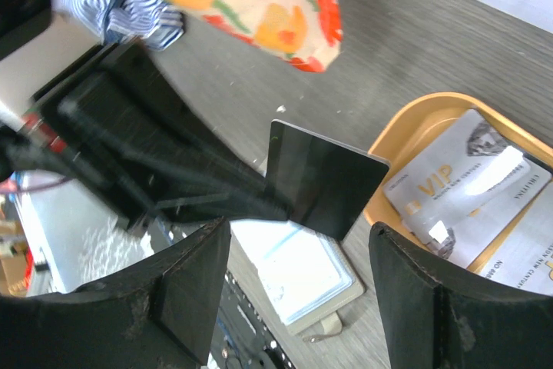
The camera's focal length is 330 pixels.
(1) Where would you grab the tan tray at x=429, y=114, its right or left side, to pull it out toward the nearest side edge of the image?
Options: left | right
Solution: right
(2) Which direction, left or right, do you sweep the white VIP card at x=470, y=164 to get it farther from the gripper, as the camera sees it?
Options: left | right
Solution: right
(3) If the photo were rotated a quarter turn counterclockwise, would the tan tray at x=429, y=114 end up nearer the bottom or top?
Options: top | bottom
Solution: top
